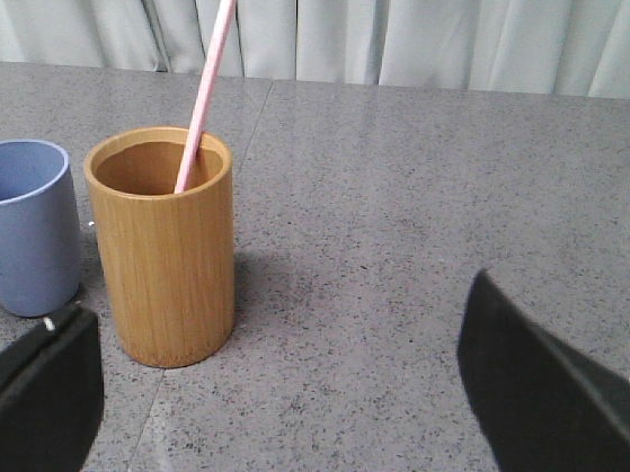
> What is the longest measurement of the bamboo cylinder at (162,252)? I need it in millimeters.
Maybe 149 millimeters.
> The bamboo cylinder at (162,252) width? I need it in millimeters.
About 77 millimeters, judging by the image.
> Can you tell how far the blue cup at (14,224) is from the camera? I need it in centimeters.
About 33.1 centimeters from the camera.
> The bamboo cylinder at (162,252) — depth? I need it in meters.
Maybe 0.301 meters.
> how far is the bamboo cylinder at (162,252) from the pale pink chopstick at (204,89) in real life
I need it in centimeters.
The distance is about 9.8 centimeters.
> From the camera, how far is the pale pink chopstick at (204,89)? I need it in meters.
0.325 meters, roughly.
